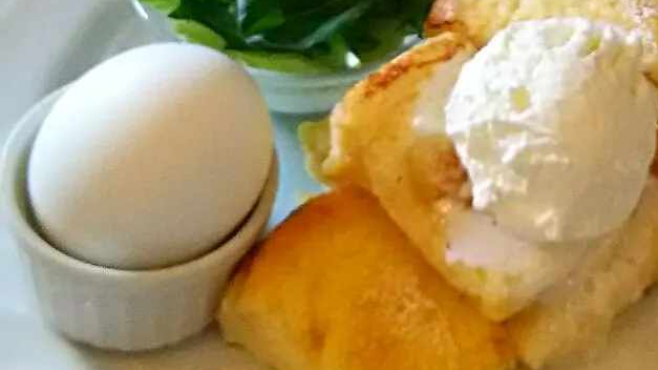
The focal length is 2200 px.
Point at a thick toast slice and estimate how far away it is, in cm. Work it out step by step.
Position in the image: (436, 180)
Edge pixels: (358, 84), (531, 301)
Span in pixels = sqrt((531 - 358)^2 + (301 - 84)^2) = 278 px
True span: about 6.5 cm
Depth = focal length * true span / span in pixels = 2200 * 6.5 / 278 = 51.4 cm
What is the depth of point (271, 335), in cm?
50.7
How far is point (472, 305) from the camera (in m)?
0.50
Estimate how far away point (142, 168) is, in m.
0.50
